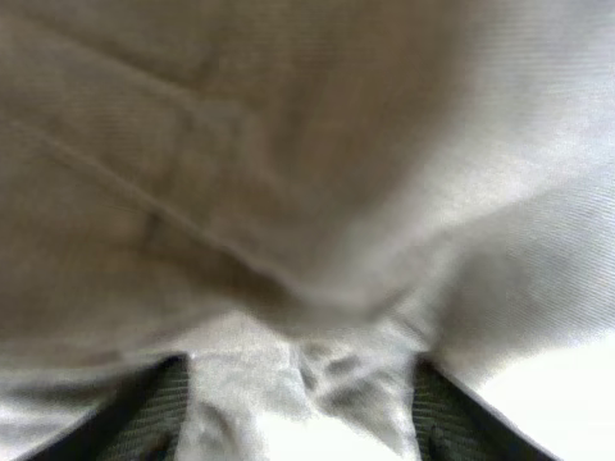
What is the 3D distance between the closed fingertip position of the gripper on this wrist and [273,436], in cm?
3.7

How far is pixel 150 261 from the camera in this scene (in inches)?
3.25

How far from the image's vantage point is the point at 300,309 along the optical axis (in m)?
0.090

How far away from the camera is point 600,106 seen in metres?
0.064

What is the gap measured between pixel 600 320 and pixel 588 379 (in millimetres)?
22

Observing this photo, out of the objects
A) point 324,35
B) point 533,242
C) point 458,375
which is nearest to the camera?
point 324,35

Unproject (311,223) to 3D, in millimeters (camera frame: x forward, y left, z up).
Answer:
(77, -1, 1)

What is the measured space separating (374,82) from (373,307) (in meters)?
0.048

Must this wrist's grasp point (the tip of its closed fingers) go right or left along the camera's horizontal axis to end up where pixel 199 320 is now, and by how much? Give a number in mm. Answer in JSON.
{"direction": "left", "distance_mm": 22}

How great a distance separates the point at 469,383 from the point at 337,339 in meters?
0.038

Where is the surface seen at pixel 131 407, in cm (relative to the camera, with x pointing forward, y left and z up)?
(6.7, 2.9, -2.9)

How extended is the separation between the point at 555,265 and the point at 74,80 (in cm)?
9.2

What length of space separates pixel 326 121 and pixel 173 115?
0.024m

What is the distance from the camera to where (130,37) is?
59mm

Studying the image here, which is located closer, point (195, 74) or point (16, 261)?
point (195, 74)

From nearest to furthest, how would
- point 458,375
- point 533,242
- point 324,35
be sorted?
point 324,35, point 533,242, point 458,375

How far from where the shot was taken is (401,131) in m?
0.067

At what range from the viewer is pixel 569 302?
0.291 ft

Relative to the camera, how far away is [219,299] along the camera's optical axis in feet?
0.289

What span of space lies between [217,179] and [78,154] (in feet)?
0.079

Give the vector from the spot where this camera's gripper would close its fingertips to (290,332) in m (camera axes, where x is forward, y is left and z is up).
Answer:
(-0.002, 0.002, 0.011)

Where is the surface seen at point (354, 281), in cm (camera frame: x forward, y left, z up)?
(8.6, -1.0, -1.0)

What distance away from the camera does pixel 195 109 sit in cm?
6.5

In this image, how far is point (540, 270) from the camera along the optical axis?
84mm

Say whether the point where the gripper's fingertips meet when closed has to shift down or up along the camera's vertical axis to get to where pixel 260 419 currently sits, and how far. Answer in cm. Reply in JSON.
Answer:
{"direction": "down", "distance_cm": 1.8}

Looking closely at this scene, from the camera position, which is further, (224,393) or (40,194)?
(224,393)

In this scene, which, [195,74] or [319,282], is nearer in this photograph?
[195,74]
